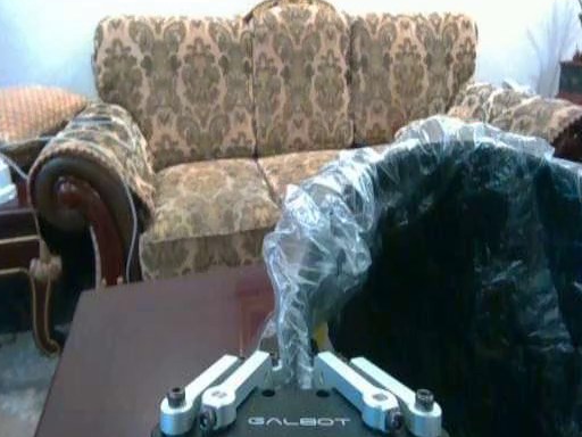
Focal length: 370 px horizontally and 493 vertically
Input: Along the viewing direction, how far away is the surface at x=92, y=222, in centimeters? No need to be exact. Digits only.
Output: 124
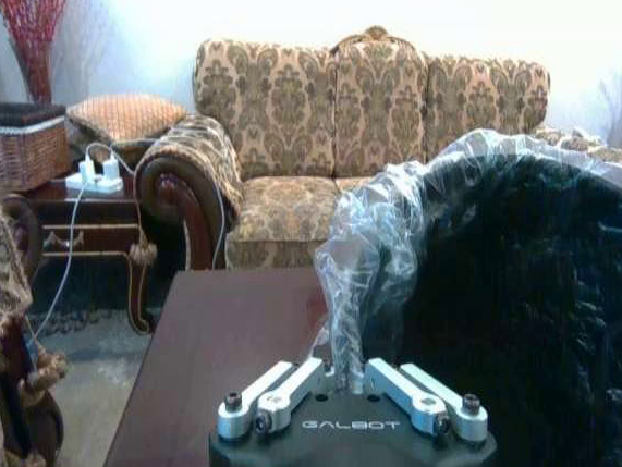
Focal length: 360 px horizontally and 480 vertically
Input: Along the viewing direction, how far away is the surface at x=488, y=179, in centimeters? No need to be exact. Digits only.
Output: 23
